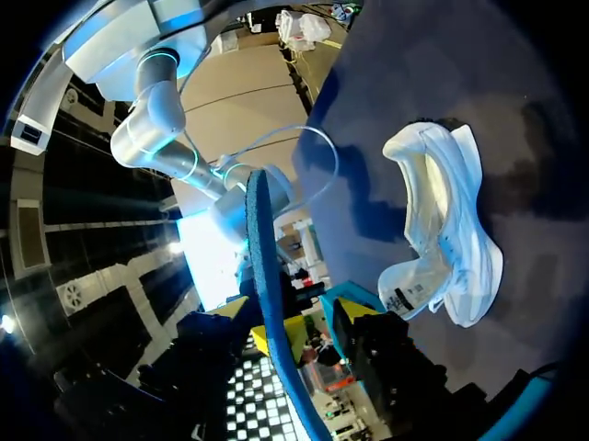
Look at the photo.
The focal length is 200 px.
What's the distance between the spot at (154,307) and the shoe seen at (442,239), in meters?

6.146m

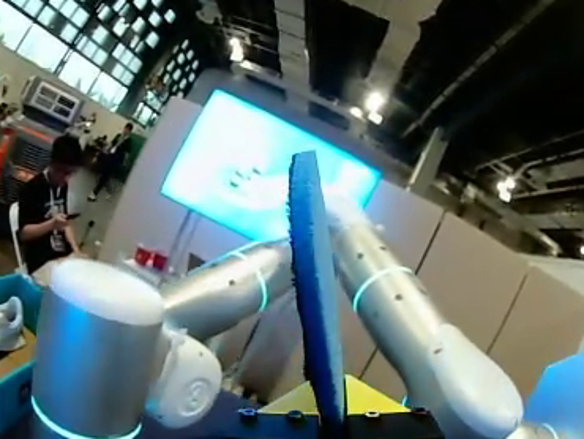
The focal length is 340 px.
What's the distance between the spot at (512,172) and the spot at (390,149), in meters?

2.885m

